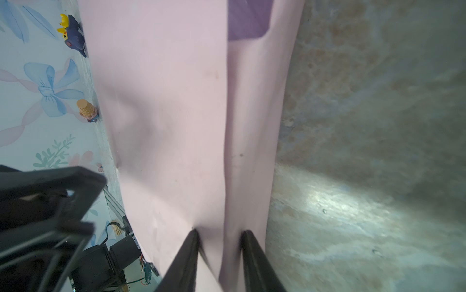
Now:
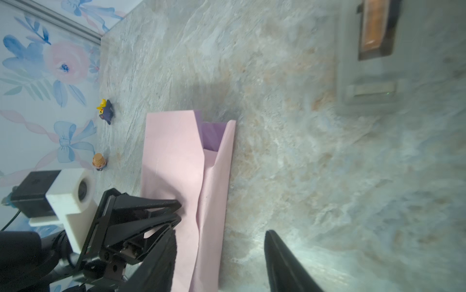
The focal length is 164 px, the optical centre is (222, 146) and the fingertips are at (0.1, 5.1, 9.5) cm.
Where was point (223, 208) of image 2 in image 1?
[271, 165]
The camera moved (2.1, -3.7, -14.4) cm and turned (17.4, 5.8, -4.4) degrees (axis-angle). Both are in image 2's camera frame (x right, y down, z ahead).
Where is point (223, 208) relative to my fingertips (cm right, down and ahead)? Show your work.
Match in image 1: (271, 165)
Lens distortion: small
Without the rotation = (271, 165) rotated by (-17.4, -5.8, 4.4) degrees = (253, 221)
Disparity in x = 253 - 223 = 30 px
Pixels from centre = 253 - 222 = 31 px
Depth = (focal length × move right - pixels from centre × move ahead) / disparity = (164 × 2.1 - 31 × (-14.4)) / 30 = (344.4 - (-446.4)) / 30 = 790.8 / 30 = 26.4 cm
Right of the camera ≈ 0.2 cm
Down from the camera ≈ 9.4 cm
From the fingertips = (right, down, depth) - fingertips = (0.2, 9.4, 26.4) - (0.1, 5.1, 9.5) = (0.1, 4.3, 16.9) cm
Between the fingers? no
